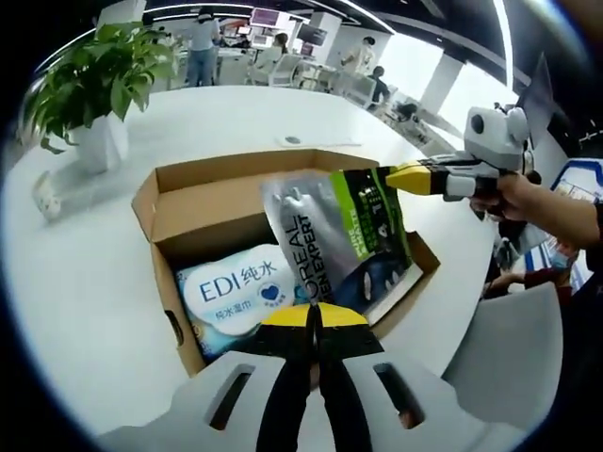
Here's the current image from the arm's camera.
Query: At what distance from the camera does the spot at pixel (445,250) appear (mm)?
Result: 390 mm
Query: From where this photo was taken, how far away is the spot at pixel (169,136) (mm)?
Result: 369 mm
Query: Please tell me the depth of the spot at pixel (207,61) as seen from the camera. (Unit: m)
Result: 1.647 m
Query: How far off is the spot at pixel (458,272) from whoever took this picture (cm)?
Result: 35.5 cm
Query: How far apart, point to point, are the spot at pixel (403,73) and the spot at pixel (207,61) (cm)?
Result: 461.8 cm
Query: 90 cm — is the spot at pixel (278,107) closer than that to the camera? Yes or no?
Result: yes
